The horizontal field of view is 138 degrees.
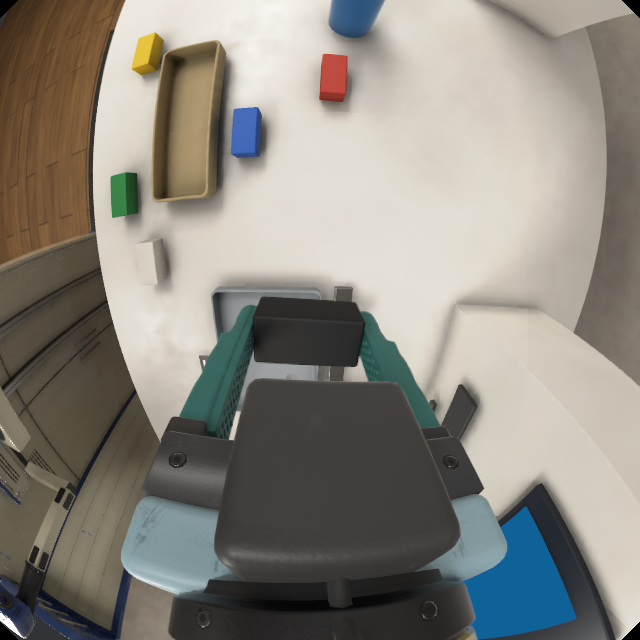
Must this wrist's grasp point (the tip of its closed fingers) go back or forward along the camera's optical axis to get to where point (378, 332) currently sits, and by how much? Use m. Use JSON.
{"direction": "back", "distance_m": 0.026}

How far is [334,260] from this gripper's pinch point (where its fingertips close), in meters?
0.196

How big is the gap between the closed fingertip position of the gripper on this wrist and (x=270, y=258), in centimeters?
19.8

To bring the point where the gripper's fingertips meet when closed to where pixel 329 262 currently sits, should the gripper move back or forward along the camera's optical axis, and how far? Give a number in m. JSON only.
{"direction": "forward", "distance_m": 0.178}

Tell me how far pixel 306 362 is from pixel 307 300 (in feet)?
0.123

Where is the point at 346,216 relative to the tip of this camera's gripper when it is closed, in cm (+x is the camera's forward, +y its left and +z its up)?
(15.3, -4.2, 13.3)

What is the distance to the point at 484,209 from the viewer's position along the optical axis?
1.045 ft

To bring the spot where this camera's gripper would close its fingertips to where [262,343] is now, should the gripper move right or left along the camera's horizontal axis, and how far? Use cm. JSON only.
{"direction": "left", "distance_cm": 2.3}

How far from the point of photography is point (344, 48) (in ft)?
0.704

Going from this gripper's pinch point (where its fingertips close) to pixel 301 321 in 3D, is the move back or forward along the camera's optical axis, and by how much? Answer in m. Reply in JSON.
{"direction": "back", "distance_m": 0.032}

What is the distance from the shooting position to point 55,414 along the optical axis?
50.9 cm

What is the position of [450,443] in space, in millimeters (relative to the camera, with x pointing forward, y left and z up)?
(61, -36, -34)

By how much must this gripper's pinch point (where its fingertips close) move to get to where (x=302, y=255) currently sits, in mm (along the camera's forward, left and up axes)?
(172, 15, 85)

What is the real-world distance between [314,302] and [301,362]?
36 millimetres

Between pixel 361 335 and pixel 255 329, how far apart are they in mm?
57

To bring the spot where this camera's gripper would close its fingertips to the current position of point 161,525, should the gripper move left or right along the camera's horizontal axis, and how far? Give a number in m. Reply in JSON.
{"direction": "left", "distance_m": 0.023}

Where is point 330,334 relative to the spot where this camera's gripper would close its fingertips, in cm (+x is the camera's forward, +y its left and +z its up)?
(-2.8, -1.4, -0.8)

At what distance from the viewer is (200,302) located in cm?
35.9

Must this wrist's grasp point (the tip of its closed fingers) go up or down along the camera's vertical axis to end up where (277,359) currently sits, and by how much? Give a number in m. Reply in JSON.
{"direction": "down", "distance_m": 0.022}

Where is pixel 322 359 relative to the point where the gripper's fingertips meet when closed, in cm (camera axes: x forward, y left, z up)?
(-2.1, -0.9, -2.2)
